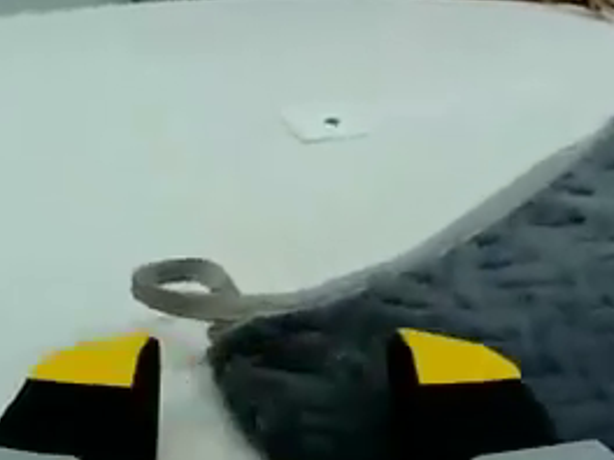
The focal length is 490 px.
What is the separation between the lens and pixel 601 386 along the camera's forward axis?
13.1cm

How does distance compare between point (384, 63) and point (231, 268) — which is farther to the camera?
point (384, 63)

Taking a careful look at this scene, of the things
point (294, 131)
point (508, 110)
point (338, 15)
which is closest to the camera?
point (294, 131)

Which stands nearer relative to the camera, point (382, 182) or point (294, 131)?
point (382, 182)

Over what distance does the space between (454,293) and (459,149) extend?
0.548 feet

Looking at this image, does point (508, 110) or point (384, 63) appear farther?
point (384, 63)

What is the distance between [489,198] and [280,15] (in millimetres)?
542

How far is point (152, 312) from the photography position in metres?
0.173

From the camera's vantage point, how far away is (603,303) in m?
0.162

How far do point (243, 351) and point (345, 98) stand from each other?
278mm

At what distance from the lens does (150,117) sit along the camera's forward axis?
32.5 cm

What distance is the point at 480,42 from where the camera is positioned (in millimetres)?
605

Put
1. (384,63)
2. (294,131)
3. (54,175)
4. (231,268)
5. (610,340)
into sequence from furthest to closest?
(384,63) > (294,131) > (54,175) > (231,268) > (610,340)

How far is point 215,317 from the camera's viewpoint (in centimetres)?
15.2

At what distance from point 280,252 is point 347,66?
0.990 feet

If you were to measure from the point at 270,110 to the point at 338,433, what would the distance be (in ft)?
0.876

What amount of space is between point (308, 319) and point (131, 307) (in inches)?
2.69

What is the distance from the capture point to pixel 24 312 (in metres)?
0.163

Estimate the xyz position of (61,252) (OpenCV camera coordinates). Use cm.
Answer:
(-10.4, 1.3, 19.5)

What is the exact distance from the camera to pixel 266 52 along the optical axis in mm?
490

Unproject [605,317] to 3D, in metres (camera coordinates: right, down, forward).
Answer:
(0.108, 0.037, 0.156)

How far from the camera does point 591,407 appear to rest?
0.409 ft

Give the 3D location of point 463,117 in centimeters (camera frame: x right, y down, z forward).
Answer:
(12.2, -8.2, 36.0)
